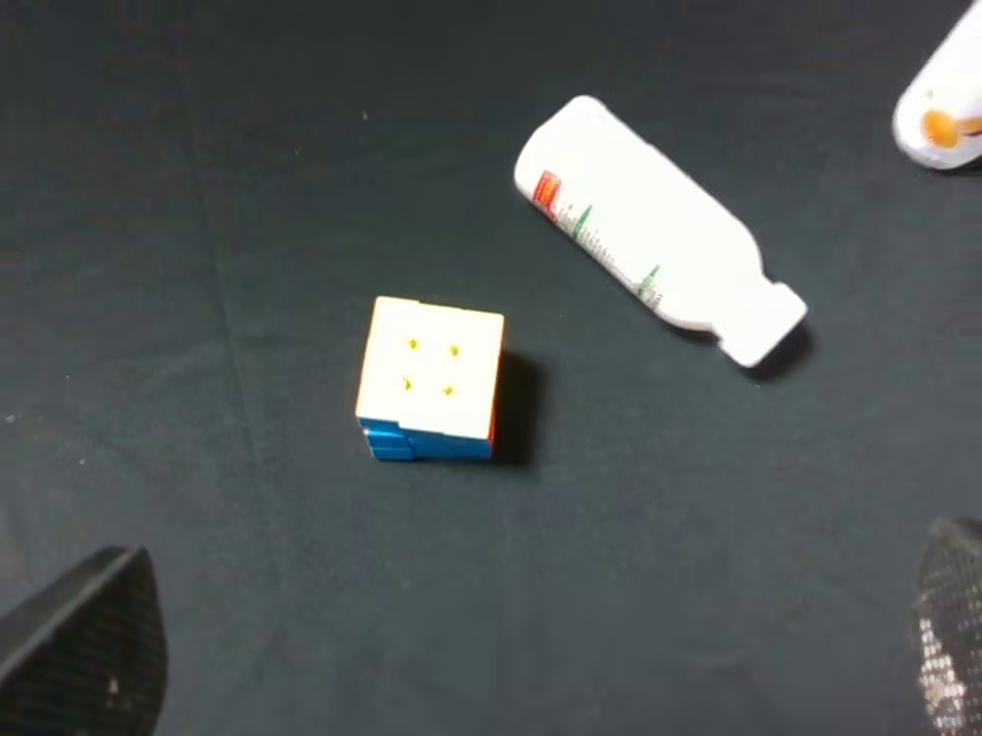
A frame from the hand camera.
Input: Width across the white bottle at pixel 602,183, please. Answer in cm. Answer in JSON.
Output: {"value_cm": 6}
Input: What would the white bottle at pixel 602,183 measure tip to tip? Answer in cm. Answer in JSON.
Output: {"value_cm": 15}
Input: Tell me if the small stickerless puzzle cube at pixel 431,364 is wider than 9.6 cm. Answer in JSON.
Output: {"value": false}
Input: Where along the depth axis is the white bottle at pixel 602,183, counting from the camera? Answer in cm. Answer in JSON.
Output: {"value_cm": 43}
